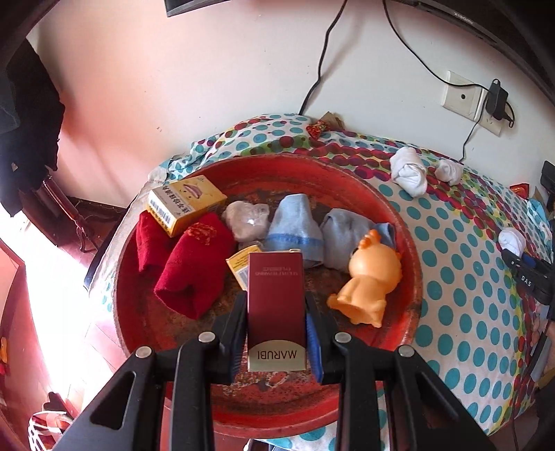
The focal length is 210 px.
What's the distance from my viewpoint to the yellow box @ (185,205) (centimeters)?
20.6 cm
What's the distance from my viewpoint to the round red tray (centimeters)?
13.7 cm
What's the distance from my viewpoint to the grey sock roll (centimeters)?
21.2 cm
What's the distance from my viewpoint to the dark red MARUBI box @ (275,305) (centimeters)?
9.7 cm
